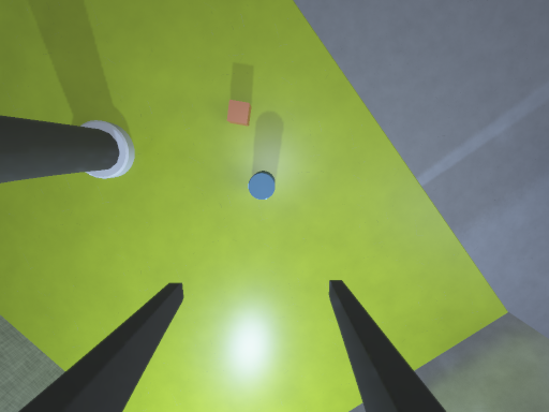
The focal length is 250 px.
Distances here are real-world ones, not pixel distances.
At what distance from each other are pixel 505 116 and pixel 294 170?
4.111 ft

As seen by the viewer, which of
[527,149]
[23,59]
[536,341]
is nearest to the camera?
[23,59]

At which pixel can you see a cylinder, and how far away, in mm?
(262, 185), 366 mm

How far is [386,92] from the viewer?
107.9 cm

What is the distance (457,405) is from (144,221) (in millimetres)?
635

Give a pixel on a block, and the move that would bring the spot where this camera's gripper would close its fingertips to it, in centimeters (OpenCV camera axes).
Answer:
(239, 113), offset (-4.4, -17.4, 25.9)

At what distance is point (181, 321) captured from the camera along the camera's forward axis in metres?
0.471

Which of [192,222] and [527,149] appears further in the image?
[527,149]

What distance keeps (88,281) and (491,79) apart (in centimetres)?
157.8

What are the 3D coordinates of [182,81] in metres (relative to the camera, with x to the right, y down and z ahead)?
(-0.144, -0.196, 0.386)

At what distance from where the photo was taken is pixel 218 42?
37.5cm

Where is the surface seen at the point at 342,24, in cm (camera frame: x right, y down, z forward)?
(28.3, -75.6, 102.7)

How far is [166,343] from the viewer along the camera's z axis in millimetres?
481

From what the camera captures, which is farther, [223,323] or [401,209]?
[223,323]

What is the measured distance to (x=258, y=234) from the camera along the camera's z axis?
1.430 ft

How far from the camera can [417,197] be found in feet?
1.385

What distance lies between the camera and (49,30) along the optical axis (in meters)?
0.373

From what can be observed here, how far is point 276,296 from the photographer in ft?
1.509

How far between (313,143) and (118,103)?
0.319 metres
